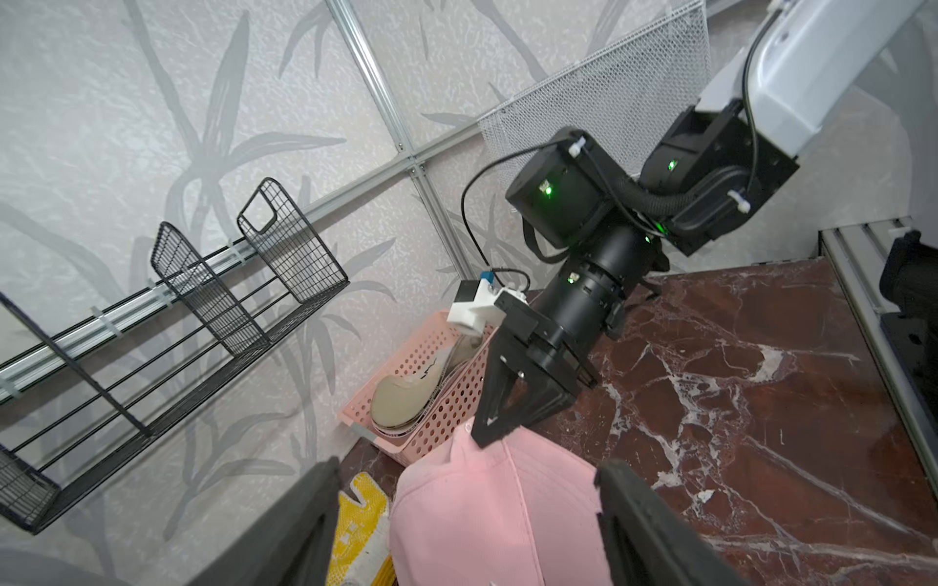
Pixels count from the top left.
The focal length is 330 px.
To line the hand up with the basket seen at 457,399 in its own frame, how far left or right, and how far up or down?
15 mm to the left, then 294 mm down
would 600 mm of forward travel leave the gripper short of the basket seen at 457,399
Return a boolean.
false
